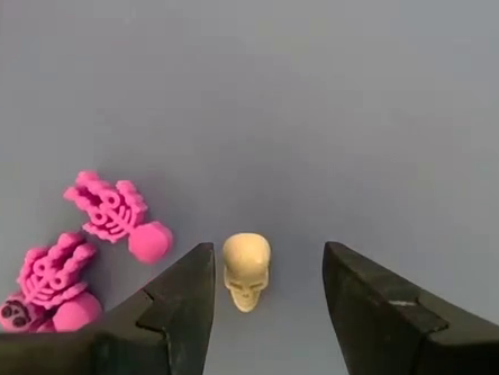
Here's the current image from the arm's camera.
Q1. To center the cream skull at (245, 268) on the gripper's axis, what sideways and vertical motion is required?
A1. To line the gripper up with the cream skull at (245, 268), it should move 0.7 cm to the left and 0.1 cm down.

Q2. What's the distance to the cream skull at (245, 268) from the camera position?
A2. The camera sees the cream skull at (245, 268) at a depth of 10.8 cm.

